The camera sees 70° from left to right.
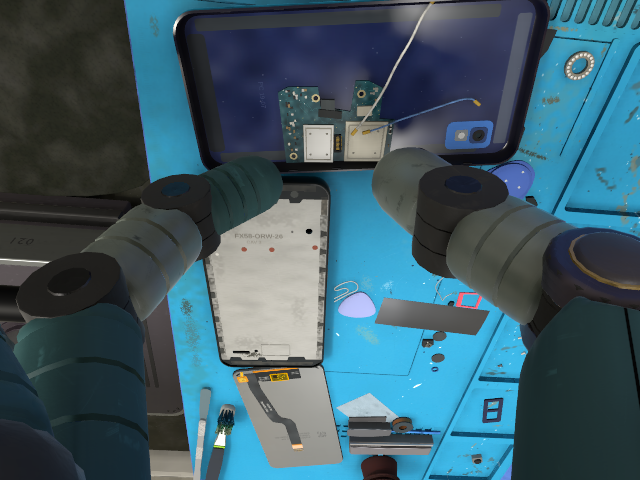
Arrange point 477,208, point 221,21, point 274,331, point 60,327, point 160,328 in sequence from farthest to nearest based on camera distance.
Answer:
point 160,328, point 274,331, point 221,21, point 477,208, point 60,327

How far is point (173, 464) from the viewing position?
1.85 meters

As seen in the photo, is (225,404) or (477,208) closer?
(477,208)

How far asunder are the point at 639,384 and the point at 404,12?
0.16 m

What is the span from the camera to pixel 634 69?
0.697ft

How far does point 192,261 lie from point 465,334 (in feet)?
0.73

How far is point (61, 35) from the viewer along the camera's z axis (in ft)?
1.57

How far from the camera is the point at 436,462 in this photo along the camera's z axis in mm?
435

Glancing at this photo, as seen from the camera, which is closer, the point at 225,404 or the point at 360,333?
the point at 360,333

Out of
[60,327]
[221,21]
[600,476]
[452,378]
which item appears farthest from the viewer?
[452,378]

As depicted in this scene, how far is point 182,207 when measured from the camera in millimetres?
164

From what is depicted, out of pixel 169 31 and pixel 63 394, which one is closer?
pixel 63 394

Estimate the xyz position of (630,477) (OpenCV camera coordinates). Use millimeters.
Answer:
(54, 41, 79)

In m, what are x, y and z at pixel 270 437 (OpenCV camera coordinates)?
(-0.043, 0.172, 0.398)

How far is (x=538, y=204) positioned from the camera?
256mm

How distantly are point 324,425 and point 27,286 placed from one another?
0.31 meters

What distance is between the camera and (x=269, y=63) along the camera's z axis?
0.21 meters

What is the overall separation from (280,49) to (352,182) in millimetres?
77

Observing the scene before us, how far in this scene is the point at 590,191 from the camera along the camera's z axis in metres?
0.25

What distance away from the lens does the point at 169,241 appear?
15.5 centimetres

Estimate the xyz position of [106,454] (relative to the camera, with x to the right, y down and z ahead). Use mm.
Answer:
(-43, 43, 93)

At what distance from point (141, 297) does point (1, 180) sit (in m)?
0.57

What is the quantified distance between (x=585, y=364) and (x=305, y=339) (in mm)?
228
